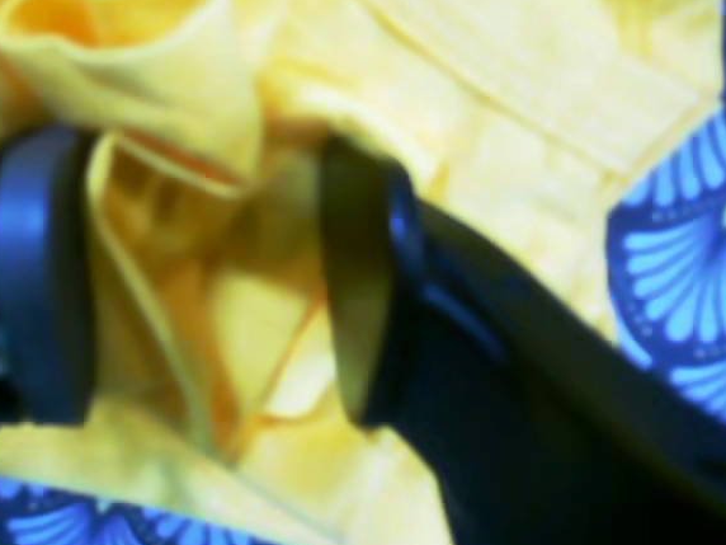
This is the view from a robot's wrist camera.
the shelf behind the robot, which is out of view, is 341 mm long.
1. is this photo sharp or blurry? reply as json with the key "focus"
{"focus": "blurry"}
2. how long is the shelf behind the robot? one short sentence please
the shelf is 341 mm long.
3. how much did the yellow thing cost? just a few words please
can't tell from a photo
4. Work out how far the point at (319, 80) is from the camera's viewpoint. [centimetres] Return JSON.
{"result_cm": 9.8}
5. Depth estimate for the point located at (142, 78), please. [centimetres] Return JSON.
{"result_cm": 8.7}
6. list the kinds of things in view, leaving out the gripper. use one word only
fabric
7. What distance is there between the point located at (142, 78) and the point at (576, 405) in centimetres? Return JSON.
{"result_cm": 6.3}
